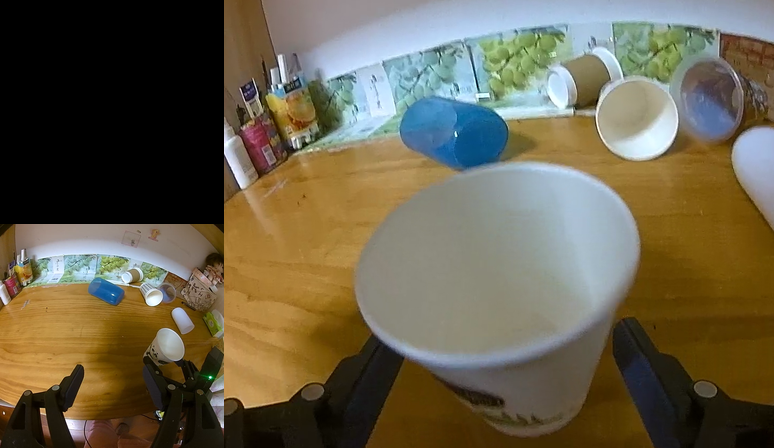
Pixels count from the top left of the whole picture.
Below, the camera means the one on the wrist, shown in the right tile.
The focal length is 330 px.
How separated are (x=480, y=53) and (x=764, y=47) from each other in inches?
16.82

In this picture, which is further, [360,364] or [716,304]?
[716,304]

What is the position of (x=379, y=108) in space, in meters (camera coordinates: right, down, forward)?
(-0.218, -0.210, 0.543)

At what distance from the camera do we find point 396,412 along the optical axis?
0.13 meters

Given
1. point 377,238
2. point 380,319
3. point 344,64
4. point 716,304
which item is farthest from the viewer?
point 344,64

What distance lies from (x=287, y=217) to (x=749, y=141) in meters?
0.44

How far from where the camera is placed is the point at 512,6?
0.39 metres

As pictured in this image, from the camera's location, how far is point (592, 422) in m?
0.11

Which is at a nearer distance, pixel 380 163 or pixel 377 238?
pixel 377 238

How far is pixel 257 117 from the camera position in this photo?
0.44 meters

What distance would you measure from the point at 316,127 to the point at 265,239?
0.34 metres

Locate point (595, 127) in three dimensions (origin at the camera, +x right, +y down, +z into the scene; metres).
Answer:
(0.103, -0.105, 0.336)

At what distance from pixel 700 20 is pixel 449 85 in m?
0.39

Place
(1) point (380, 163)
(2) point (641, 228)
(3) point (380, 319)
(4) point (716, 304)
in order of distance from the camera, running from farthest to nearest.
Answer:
(1) point (380, 163), (2) point (641, 228), (4) point (716, 304), (3) point (380, 319)

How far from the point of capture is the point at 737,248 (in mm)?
163

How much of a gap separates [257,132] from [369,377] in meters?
0.58

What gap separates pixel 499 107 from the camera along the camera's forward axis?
44.0 cm

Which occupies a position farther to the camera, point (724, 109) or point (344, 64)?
point (344, 64)

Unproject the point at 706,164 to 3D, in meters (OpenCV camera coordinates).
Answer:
(0.180, -0.053, 0.243)

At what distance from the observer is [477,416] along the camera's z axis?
0.399ft

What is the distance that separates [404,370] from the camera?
146mm

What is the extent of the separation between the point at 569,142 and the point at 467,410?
0.26 m

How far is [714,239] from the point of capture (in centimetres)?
17.4
